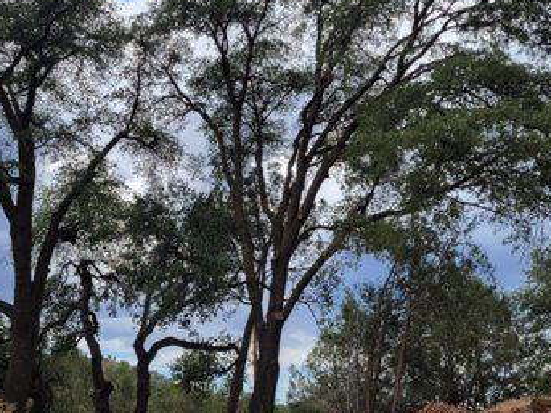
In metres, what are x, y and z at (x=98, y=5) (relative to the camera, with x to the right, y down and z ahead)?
(-5.77, -6.57, 27.51)

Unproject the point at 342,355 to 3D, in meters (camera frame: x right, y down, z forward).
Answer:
(3.10, 6.91, 39.87)

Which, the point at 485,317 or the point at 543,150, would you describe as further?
the point at 485,317

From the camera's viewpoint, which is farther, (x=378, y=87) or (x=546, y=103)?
(x=378, y=87)

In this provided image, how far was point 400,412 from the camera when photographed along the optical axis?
4486 centimetres

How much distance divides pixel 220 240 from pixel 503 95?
10.6 m

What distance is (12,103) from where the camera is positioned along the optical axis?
2902cm

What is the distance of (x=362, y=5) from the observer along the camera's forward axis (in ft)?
81.3

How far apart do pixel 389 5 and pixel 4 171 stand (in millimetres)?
12801

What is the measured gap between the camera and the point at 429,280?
3231cm

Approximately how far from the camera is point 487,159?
22166 mm

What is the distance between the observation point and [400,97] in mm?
23027

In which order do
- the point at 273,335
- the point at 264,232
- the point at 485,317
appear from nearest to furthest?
1. the point at 273,335
2. the point at 264,232
3. the point at 485,317

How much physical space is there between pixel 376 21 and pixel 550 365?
25213mm

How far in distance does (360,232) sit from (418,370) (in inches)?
909

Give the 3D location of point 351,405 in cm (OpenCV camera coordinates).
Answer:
(349, 927, 4016)

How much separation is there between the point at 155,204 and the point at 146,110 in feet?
12.0

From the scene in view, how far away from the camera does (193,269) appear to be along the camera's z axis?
27393mm

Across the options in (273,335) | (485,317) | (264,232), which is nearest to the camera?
(273,335)

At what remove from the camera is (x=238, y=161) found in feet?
96.0

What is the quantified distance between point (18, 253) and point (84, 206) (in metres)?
3.49

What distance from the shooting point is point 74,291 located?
1207 inches

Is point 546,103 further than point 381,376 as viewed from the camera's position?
No
